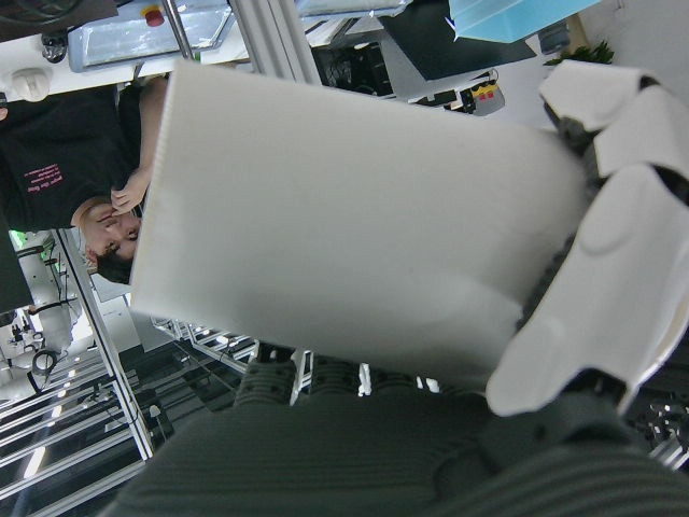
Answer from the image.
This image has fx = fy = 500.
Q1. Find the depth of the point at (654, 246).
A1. 7.7 centimetres.

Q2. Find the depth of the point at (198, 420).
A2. 9.2 centimetres.

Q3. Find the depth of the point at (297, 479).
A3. 7.8 centimetres.

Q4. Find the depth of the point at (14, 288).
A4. 85.2 centimetres.

